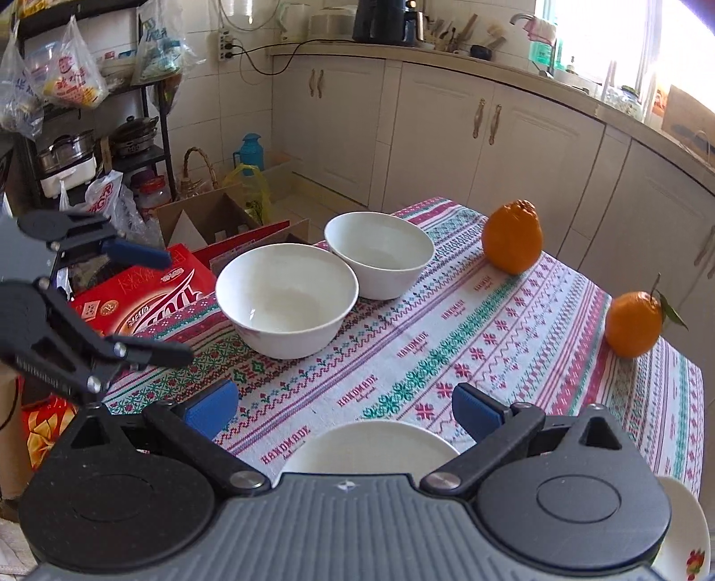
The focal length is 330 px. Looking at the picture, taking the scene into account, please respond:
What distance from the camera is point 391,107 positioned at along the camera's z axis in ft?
3.637

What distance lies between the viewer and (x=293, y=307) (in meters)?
0.300

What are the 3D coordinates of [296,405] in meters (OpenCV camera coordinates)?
(-0.037, 0.073, 0.240)

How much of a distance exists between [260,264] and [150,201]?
3.970 feet

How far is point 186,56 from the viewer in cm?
78.6

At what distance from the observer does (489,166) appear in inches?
37.87

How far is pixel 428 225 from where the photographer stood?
1.507 ft

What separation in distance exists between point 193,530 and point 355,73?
4.870 ft

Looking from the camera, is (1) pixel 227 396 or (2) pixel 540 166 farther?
(2) pixel 540 166

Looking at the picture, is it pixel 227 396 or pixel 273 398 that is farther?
pixel 273 398

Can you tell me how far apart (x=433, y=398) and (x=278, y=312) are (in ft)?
0.505

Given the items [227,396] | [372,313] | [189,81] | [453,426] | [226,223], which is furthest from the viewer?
[189,81]

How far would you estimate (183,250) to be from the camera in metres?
0.606

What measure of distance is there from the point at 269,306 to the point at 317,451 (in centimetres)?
16.0

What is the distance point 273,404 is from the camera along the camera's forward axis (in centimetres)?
23.7

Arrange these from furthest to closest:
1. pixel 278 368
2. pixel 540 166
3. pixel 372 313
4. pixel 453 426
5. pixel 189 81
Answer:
1. pixel 189 81
2. pixel 540 166
3. pixel 372 313
4. pixel 278 368
5. pixel 453 426

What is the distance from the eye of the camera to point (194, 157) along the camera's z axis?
139.3cm

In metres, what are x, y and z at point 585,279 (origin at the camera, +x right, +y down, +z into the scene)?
(0.356, -0.042, 0.403)

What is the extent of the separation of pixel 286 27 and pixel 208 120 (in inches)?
25.14

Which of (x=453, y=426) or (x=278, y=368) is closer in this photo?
(x=453, y=426)

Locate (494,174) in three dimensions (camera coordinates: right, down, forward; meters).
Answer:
(0.488, -0.439, 0.963)

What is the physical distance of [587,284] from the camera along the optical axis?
396mm

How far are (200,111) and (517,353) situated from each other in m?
1.713
